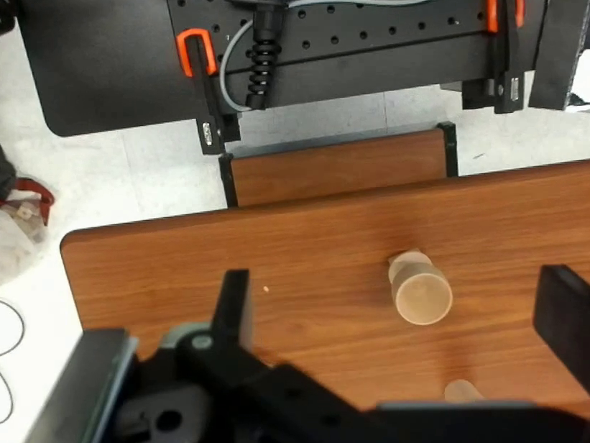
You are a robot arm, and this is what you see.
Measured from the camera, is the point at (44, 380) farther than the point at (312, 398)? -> yep
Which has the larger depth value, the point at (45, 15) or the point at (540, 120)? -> the point at (540, 120)
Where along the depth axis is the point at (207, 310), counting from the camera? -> 52.3 centimeters
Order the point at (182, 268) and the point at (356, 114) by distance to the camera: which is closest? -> the point at (182, 268)
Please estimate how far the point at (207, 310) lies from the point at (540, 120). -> 91.7 centimeters
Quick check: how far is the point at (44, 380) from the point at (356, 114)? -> 108.3 centimeters
